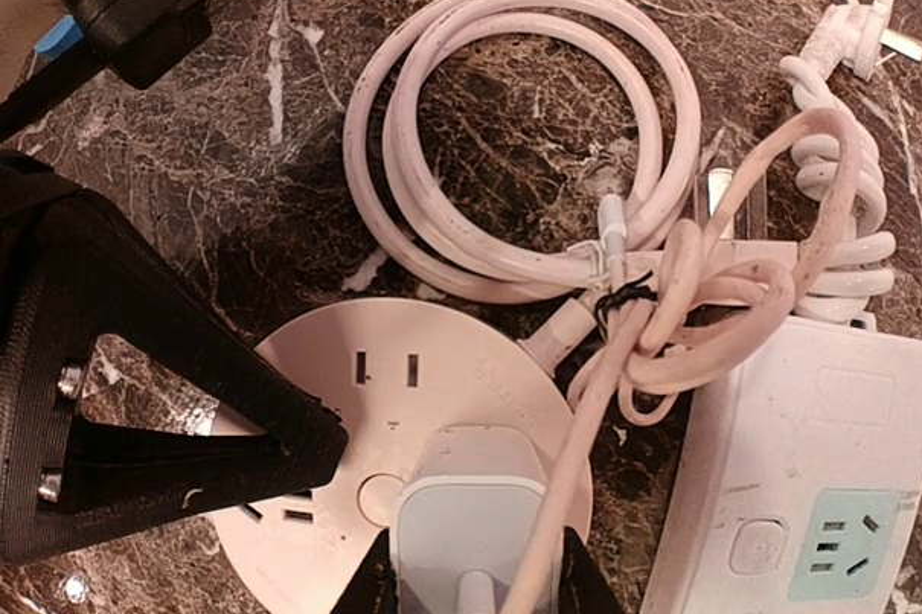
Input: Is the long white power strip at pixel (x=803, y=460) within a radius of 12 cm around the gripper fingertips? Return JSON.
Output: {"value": true}
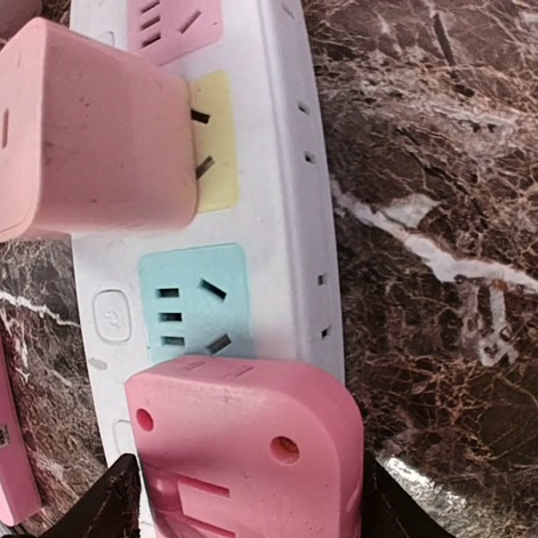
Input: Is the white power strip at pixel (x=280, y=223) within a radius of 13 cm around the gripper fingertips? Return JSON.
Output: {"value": true}
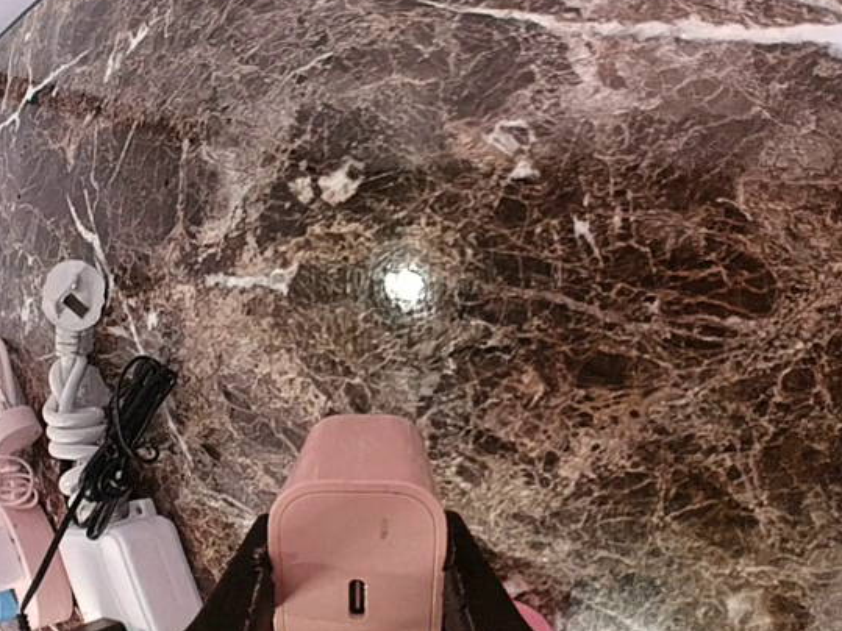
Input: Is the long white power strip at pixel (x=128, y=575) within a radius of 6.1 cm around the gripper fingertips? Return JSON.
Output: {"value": false}
